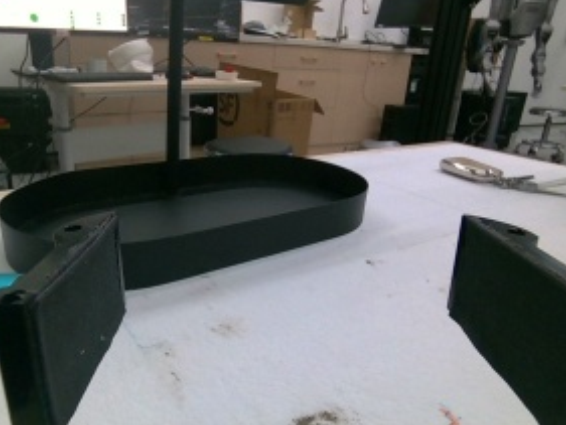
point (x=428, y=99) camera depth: 153.2 cm
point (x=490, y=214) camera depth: 42.8 cm
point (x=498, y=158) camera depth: 68.1 cm
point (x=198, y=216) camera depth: 35.7 cm
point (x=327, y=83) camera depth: 320.4 cm
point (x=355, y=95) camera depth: 339.1 cm
